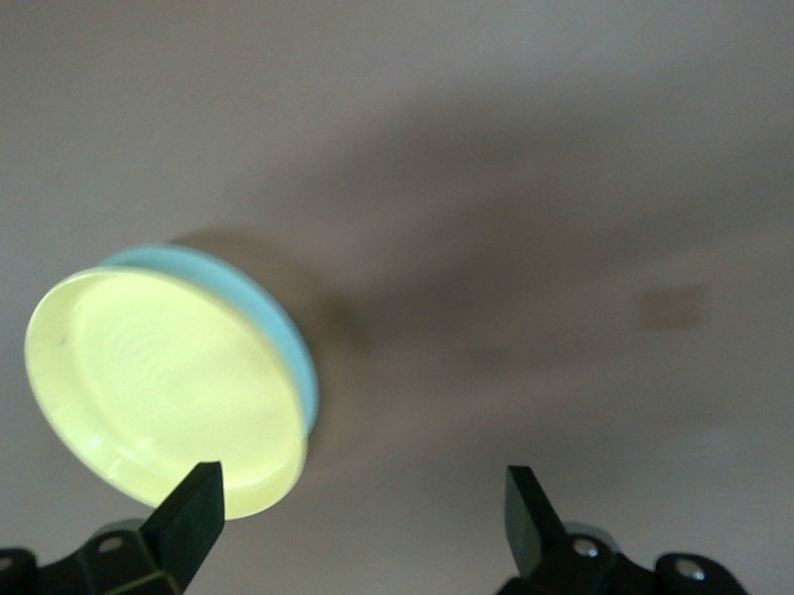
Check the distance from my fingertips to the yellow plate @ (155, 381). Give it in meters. 0.216 m
